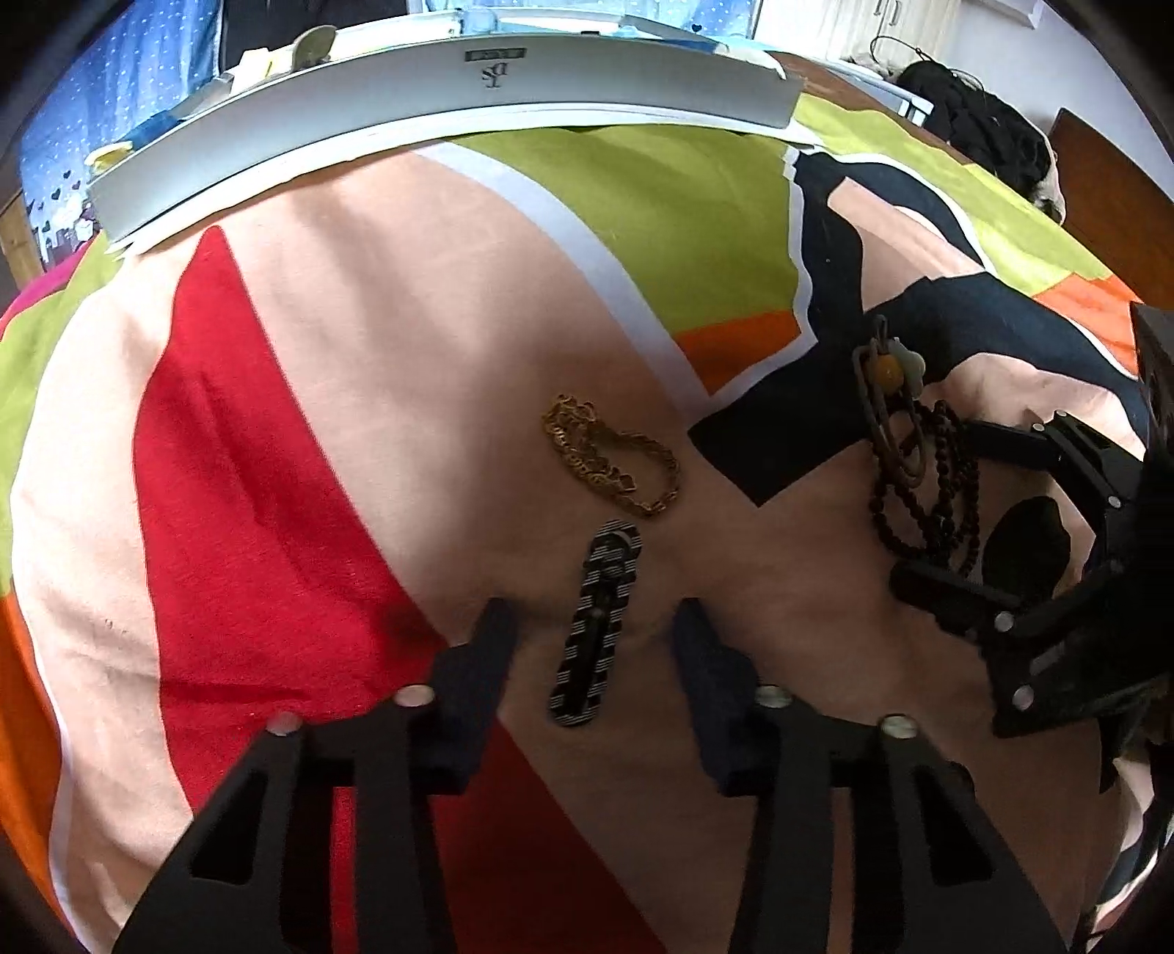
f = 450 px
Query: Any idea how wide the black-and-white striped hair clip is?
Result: ~13 millimetres
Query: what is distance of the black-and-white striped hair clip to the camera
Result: ~118 millimetres
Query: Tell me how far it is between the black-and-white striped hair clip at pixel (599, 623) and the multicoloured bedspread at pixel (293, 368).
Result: ~118 millimetres
